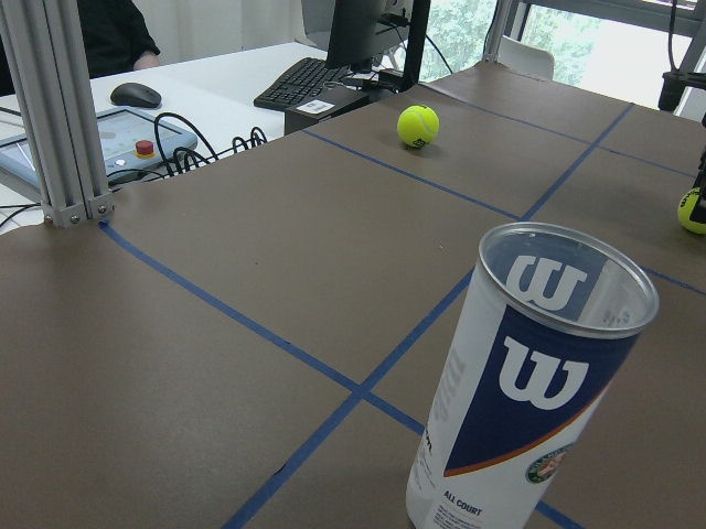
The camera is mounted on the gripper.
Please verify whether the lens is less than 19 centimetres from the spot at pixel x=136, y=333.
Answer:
No
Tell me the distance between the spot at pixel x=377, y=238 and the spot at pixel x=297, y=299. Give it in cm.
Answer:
They're about 15.3 centimetres apart.
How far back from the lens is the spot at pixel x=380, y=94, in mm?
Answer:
1234 millimetres from the camera.
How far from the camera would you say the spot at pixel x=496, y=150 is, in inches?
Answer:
I'd say 35.4 inches.
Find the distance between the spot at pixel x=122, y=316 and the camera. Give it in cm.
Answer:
Estimated at 46.3 centimetres.
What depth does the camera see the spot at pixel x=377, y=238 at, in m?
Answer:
Depth: 0.620 metres.
